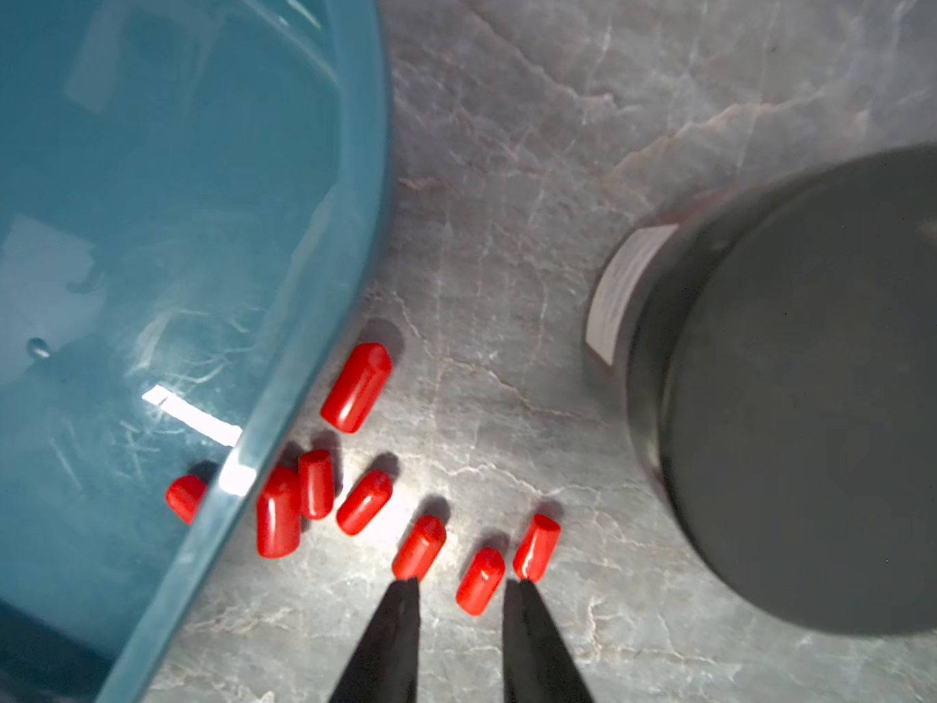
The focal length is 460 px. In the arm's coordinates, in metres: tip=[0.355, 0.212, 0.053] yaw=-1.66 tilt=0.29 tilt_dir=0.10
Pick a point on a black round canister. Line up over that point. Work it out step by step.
Black round canister: pixel (885, 389)
Where the gripper would land: (467, 507)
Offset right in the picture ≈ 0.060 m
Offset up in the picture ≈ 0.051 m
Picture right, in the arm's axes = (cos(yaw), sin(yaw)) = (cos(-1.66), sin(-1.66)) = (-0.089, -0.996)
Picture up, in the arm's axes = (-sin(yaw), cos(yaw)) = (0.996, -0.089)
Move = offset right * picture right + offset up * picture up = 0.060 * (-0.089, -0.996) + 0.051 * (0.996, -0.089) = (0.045, -0.064) m
Goal = tip + move = (0.355, 0.212) + (0.045, -0.064) = (0.400, 0.148) m
Length of the move = sqrt(0.045^2 + (-0.064)^2) = 0.078 m
Already lined up (within 0.02 m)? 0.078 >= 0.02, so no
